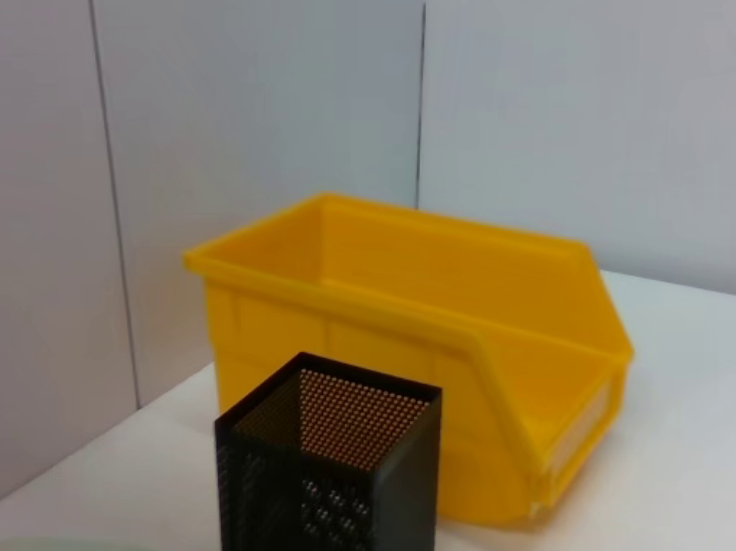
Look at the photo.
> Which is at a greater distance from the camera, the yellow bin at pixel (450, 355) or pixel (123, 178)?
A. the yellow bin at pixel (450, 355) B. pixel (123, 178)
B
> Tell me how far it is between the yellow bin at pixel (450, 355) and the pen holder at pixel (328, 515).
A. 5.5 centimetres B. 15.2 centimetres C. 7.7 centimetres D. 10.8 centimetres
D
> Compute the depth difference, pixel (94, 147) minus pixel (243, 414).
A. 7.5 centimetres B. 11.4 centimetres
B
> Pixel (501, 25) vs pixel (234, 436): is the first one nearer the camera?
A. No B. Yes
A
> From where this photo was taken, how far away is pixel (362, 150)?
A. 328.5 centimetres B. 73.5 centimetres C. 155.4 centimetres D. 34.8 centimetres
B
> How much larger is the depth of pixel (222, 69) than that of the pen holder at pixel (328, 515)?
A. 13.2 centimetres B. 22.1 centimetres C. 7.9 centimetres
B
